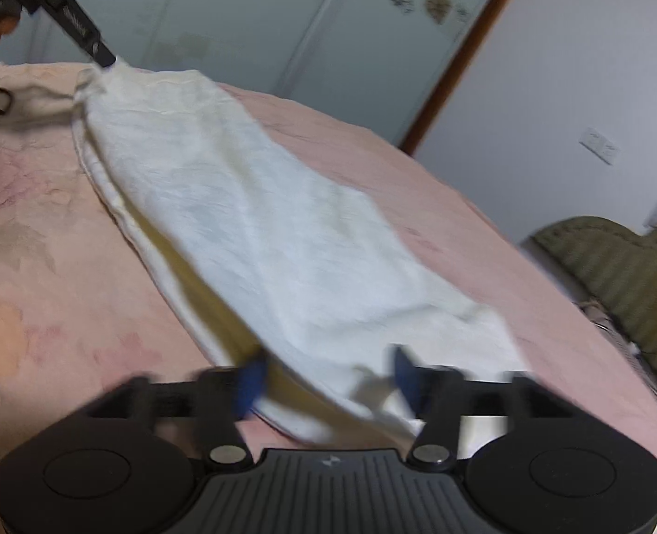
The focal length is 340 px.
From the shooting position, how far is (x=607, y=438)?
0.047 m

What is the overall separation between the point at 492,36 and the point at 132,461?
2019mm

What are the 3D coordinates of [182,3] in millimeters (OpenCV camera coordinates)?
(-414, -739, 685)

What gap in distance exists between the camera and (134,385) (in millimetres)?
79

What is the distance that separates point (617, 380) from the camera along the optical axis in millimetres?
413

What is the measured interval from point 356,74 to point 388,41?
215 millimetres

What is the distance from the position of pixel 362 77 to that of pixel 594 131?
105.8 cm

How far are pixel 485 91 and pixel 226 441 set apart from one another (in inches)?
71.96

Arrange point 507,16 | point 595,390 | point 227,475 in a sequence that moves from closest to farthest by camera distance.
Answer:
point 227,475, point 595,390, point 507,16

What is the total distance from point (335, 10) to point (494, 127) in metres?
0.921

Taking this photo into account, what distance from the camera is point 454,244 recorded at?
47.7 cm

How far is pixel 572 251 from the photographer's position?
1.155m

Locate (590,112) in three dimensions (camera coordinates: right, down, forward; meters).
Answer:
(1.163, -0.706, 1.088)

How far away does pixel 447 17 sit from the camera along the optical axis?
1.259 metres

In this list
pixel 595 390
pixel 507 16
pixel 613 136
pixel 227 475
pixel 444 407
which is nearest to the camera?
pixel 227 475

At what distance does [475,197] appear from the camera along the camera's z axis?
150.2 centimetres

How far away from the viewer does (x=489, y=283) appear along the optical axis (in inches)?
16.80

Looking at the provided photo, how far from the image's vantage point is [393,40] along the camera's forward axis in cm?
120.7

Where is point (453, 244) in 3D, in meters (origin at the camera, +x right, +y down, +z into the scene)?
(0.180, -0.033, 0.474)

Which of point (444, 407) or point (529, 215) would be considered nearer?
point (444, 407)

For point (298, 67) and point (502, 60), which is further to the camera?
point (502, 60)

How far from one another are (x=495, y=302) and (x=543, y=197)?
3.966ft

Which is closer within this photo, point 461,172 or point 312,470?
point 312,470
